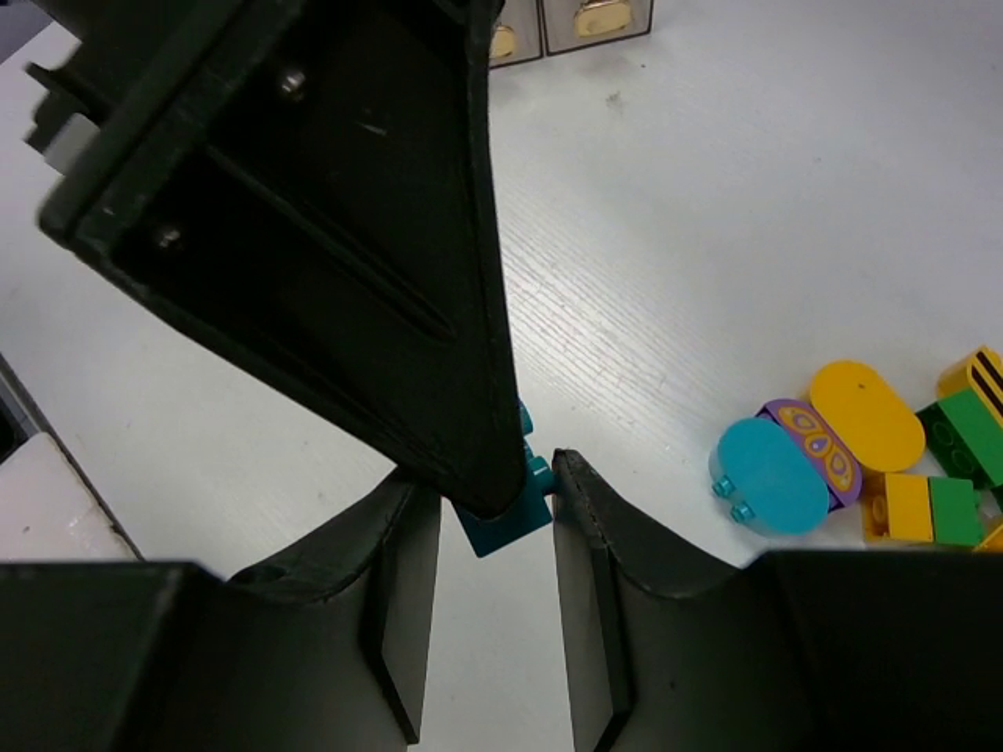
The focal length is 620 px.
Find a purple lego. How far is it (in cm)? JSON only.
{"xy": [795, 415], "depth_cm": 31.4}
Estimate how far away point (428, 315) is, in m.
0.108
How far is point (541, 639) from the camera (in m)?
0.075
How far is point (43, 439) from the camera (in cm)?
42.2
